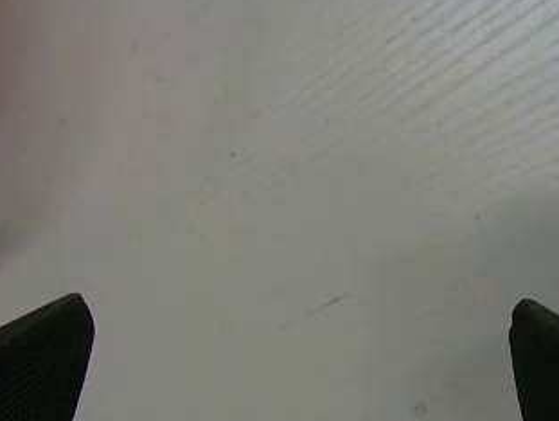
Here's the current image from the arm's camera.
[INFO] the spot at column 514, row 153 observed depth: 0.22 m
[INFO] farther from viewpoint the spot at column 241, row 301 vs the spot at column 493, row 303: the spot at column 241, row 301
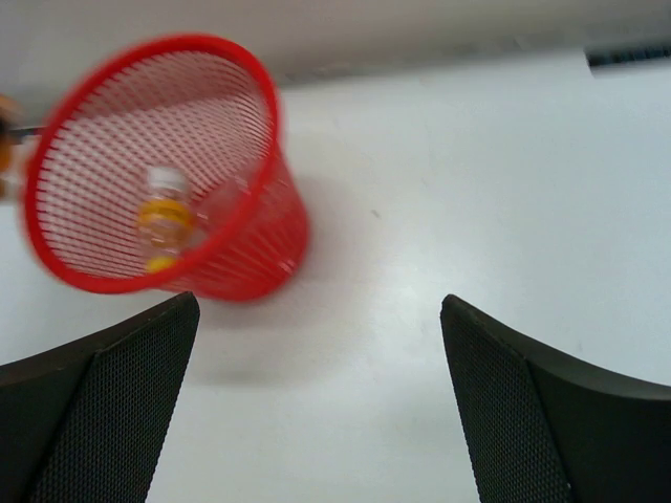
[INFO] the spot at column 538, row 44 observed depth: 0.54 m
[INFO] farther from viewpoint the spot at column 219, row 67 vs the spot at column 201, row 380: the spot at column 201, row 380
